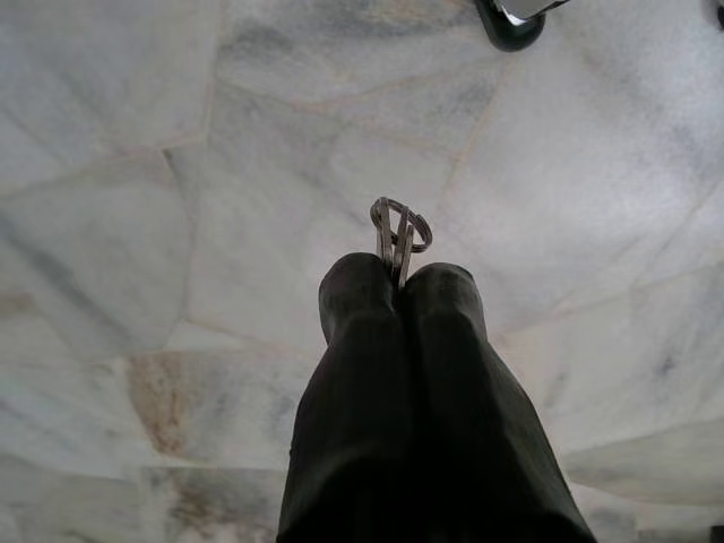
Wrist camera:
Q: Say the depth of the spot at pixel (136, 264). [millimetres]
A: around 777 mm
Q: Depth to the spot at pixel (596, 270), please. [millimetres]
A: around 648 mm
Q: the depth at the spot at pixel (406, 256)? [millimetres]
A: around 104 mm
